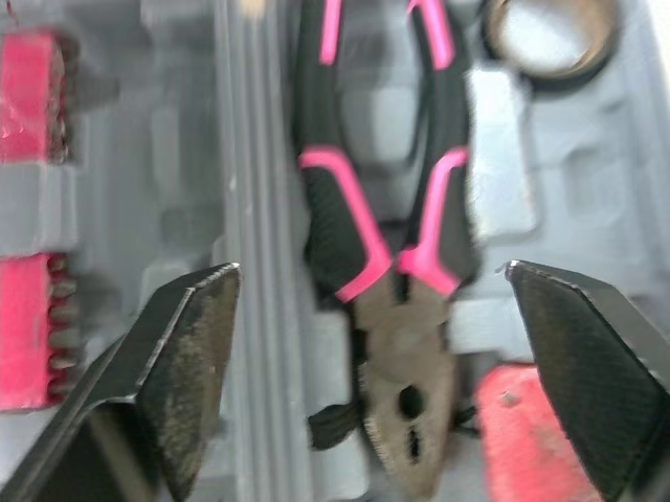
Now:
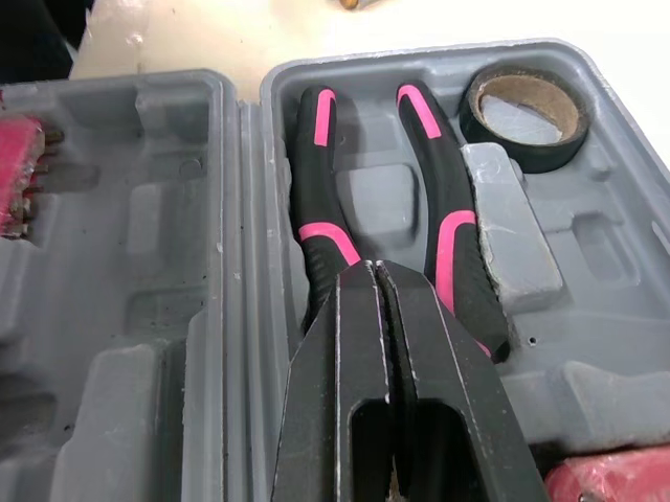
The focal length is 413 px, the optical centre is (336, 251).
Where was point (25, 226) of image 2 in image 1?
[66, 149]
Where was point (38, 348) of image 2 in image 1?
[99, 256]
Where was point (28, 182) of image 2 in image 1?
[58, 106]
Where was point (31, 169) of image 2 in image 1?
[58, 93]
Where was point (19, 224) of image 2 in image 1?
[60, 148]
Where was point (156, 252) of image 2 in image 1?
[180, 174]
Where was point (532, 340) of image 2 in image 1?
[497, 270]
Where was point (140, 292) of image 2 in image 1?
[171, 211]
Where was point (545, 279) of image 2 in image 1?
[519, 222]
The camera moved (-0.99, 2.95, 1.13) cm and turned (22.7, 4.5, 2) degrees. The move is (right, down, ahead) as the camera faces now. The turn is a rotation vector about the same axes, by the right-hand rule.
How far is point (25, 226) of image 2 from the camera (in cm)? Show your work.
In image 1: (66, 149)
Lens distortion: small
Without the rotation = (66, 149) rotated by (-22.7, -4.5, -2) degrees = (21, 325)
Parallax in y = 325 - 226 = 99 px
Pixels from centre = 325 - 251 = 74 px
Depth = (focal length · move down - pixels from centre · move ahead) / parallax = (413 · 2.95 - 74 · 1.13) / 99 = (1218.35 - 83.62) / 99 = 1134.73 / 99 = 11.5 cm
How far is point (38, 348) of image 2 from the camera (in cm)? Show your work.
In image 1: (99, 256)
Lens distortion: small
Without the rotation = (99, 256) rotated by (-22.7, -4.5, -2) degrees = (31, 446)
Parallax in y = 446 - 348 = 98 px
Pixels from centre = 446 - 251 = 195 px
Depth = (focal length · move down - pixels from centre · move ahead) / parallax = (413 · 2.95 - 195 · 1.13) / 98 = (1218.35 - 220.35) / 98 = 998 / 98 = 10.2 cm
